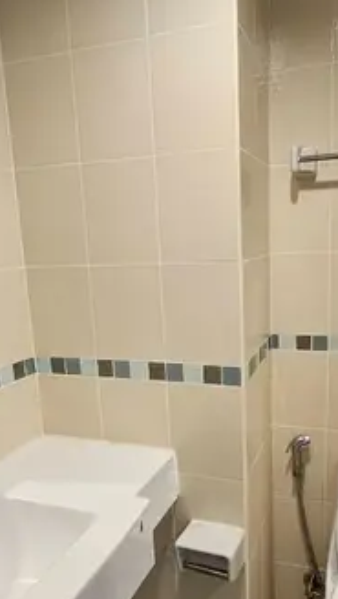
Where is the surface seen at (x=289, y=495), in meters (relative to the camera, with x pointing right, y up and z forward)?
(0.41, -0.67, 1.77)

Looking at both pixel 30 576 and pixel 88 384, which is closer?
pixel 30 576

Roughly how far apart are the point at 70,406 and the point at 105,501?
0.46 meters

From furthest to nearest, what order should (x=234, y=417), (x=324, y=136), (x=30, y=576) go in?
(x=324, y=136) > (x=234, y=417) > (x=30, y=576)

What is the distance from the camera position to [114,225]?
144cm

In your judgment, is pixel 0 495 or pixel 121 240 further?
pixel 121 240

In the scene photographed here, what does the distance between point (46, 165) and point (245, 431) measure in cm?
89

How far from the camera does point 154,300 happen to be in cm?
142

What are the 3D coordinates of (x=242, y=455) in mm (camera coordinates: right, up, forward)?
(192, -414, 1374)

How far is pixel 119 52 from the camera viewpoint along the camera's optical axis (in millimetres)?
1377

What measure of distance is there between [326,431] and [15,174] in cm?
122

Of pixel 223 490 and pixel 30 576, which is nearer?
pixel 30 576

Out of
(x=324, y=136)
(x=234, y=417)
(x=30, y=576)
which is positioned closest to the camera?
(x=30, y=576)

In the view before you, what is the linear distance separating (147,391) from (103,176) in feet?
1.90

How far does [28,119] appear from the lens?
1506mm

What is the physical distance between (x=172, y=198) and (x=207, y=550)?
89 centimetres

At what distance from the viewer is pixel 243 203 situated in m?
1.35

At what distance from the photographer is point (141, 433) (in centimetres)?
148

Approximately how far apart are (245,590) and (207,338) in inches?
28.6

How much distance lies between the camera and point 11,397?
149 centimetres

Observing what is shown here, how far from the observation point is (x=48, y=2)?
4.71 feet

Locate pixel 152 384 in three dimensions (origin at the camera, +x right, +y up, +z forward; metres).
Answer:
(-0.04, -0.24, 1.45)

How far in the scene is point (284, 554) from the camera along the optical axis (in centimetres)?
180
